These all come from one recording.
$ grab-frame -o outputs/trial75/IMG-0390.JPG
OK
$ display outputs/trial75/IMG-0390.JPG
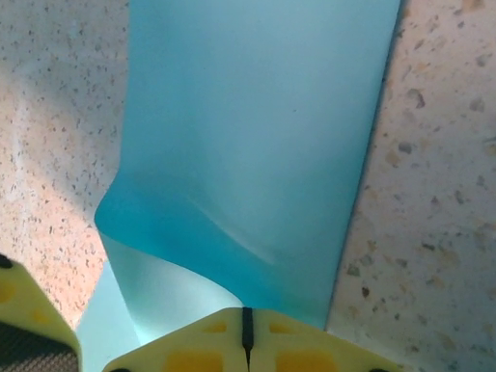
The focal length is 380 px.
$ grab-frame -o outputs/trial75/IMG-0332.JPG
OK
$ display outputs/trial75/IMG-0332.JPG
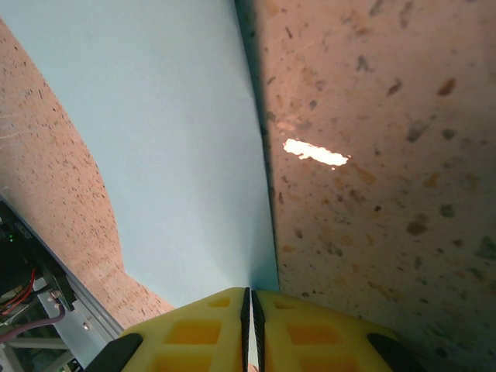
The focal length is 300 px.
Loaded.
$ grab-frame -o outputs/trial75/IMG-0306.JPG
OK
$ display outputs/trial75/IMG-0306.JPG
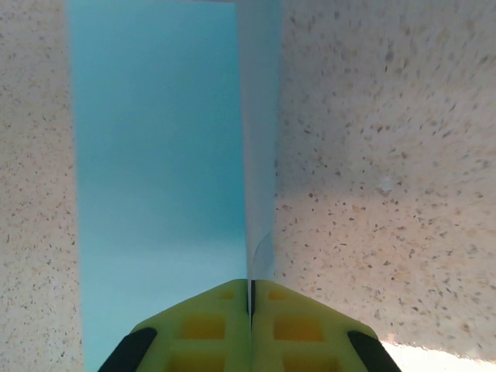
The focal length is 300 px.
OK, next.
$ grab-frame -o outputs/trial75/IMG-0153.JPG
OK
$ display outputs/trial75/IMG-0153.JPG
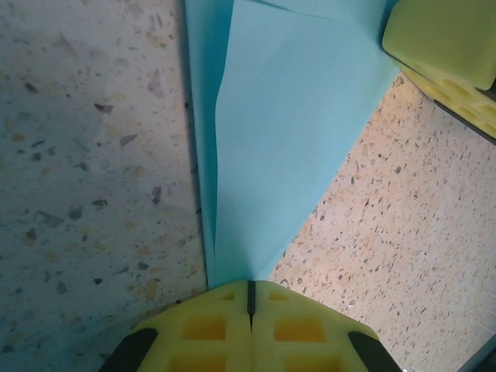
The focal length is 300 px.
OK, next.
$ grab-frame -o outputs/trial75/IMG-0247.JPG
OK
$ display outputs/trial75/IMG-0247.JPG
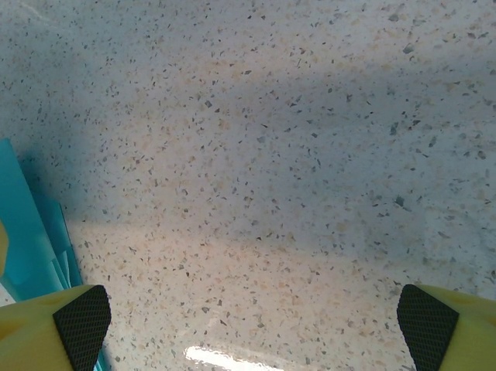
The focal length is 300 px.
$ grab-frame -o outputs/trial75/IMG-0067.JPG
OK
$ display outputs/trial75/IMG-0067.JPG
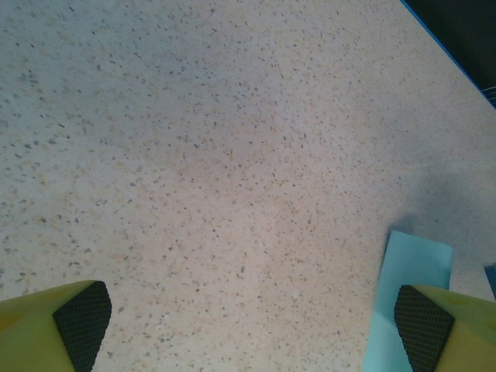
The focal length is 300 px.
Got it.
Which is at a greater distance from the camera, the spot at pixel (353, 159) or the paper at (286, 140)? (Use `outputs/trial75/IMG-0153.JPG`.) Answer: the spot at pixel (353, 159)
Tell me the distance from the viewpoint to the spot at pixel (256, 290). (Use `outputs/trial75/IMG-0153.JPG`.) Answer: around 8.1 cm
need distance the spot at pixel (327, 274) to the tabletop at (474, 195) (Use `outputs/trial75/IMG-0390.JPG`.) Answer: around 3.9 cm
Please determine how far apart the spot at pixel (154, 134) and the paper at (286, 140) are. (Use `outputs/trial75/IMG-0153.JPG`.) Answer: around 3.9 cm
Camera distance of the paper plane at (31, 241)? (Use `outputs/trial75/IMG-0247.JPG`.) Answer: around 19.1 cm
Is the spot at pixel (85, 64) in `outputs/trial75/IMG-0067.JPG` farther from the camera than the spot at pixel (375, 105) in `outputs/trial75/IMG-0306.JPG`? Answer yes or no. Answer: yes
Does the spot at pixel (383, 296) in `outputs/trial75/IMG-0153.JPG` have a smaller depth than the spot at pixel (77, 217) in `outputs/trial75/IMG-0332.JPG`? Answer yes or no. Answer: yes
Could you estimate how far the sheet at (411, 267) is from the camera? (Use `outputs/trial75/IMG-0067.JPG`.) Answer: around 33.6 cm
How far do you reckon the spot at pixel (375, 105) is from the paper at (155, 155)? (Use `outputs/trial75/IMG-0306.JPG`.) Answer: around 14.2 cm
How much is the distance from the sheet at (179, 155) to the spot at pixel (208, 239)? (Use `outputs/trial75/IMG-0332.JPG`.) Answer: around 2.8 cm
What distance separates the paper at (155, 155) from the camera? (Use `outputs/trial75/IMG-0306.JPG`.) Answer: around 20.8 cm
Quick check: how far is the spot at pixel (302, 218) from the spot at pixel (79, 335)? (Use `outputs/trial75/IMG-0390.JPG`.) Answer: around 14.2 cm
